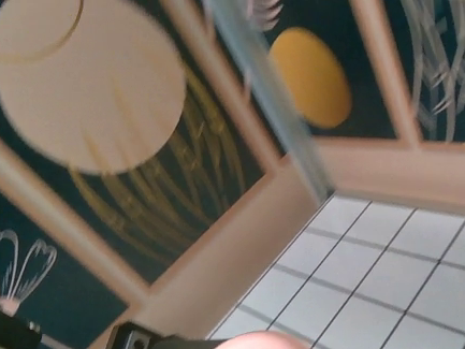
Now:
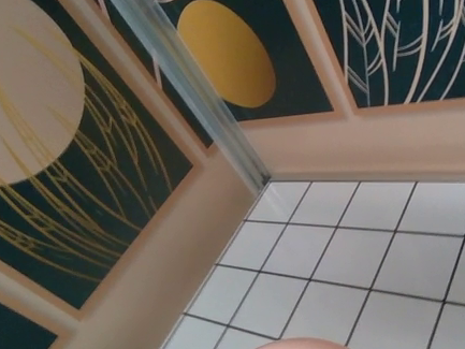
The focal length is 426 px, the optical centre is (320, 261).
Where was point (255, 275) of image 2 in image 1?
[304, 281]
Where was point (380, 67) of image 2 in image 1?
[446, 108]
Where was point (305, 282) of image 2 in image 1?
[347, 296]
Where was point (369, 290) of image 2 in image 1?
[404, 313]
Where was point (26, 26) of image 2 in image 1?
[148, 45]
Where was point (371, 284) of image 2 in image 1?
[406, 307]
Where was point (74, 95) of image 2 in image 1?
[175, 103]
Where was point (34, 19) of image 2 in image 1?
[155, 39]
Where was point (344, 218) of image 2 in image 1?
[394, 241]
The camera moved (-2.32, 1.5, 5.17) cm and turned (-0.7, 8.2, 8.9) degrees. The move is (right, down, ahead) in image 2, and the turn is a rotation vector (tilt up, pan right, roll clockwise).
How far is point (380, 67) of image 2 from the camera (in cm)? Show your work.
In image 1: (446, 108)
Lens distortion: small
Without the rotation = (446, 108) rotated by (0.7, -8.2, -8.9) degrees = (358, 94)
Shift in y = 94 − 67 = 27 px
Pixels from centre = 94 − 261 = -167 px
Depth = (focal length × move down − pixels from centre × move ahead) / shift = (426 × 1.5 − (-167) × 5.17) / 27 = (639 − (-863.39)) / 27 = 1502.39 / 27 = 55.6 cm
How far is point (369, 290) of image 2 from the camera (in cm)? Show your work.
In image 1: (404, 313)
Lens distortion: small
Without the rotation = (404, 313) rotated by (0.7, -8.2, -8.9) degrees = (349, 298)
Shift in x = 349 − 369 = -20 px
Pixels from centre = 349 − 320 = 29 px
Depth = (focal length × move right − pixels from centre × move ahead) / shift = (426 × (-2.32) − 29 × 5.17) / (-20) = (-988.32 − 149.93) / (-20) = -1138.25 / (-20) = 56.9 cm
